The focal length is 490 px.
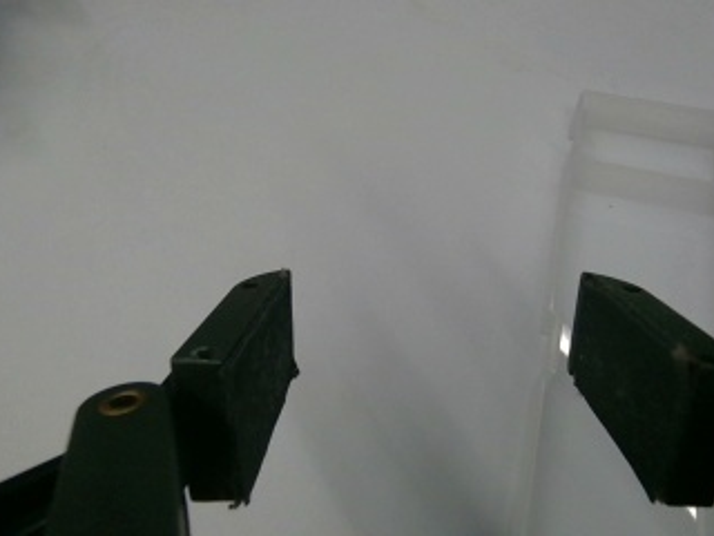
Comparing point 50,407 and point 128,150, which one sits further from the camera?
point 128,150

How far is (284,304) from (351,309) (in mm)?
106

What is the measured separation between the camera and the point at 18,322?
209 millimetres

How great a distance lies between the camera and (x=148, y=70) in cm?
28.4

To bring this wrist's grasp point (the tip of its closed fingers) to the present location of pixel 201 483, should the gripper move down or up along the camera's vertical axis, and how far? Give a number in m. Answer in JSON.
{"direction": "down", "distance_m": 0.024}

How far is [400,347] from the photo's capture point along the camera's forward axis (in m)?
0.19

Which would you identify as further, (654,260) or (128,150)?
(128,150)

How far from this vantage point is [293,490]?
0.17 metres

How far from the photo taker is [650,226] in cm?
20.6

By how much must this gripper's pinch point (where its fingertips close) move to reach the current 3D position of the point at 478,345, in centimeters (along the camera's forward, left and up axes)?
(7.5, -3.2, -2.2)

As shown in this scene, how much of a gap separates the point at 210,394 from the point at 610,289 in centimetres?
7.1

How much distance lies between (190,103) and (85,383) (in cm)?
15.4

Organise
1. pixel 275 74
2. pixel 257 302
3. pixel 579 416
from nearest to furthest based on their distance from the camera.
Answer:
pixel 257 302, pixel 579 416, pixel 275 74

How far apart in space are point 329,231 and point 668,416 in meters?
0.17

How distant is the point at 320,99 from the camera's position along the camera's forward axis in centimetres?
26.1

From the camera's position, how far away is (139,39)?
0.983ft

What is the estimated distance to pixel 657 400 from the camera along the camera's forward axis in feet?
0.23

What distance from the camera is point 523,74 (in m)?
0.26

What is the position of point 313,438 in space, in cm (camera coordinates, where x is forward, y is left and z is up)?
(17.6, 1.5, -6.2)

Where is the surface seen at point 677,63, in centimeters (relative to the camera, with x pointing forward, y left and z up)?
(25.4, -17.5, 11.2)

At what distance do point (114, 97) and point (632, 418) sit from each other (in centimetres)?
29.2

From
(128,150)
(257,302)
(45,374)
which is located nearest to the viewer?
(257,302)

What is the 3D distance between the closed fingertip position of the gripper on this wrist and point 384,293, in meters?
0.09

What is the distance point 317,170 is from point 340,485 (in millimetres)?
141

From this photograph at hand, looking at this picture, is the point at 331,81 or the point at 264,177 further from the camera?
the point at 331,81

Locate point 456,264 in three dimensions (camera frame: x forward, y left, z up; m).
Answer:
(0.205, -0.043, 0.001)

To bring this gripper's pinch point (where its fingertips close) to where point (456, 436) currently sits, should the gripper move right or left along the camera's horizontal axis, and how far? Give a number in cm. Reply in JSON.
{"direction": "right", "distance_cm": 2.0}
